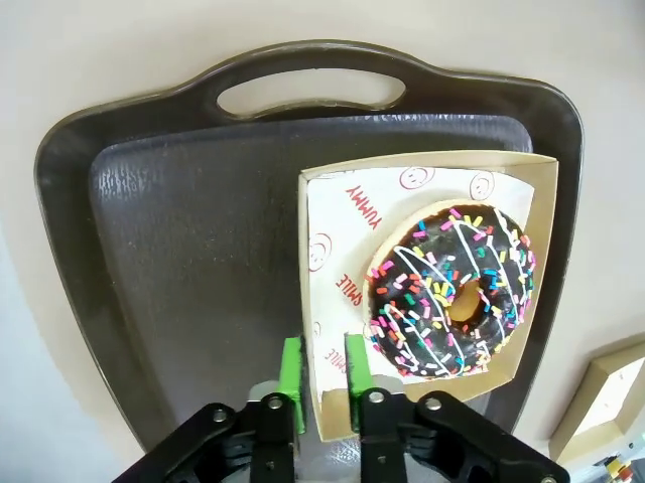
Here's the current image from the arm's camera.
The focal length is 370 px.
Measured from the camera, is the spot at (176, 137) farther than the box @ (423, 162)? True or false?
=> true
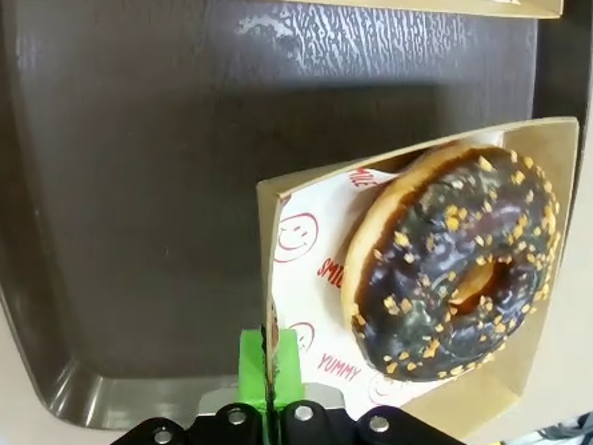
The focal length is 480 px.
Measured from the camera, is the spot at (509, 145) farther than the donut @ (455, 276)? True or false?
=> true
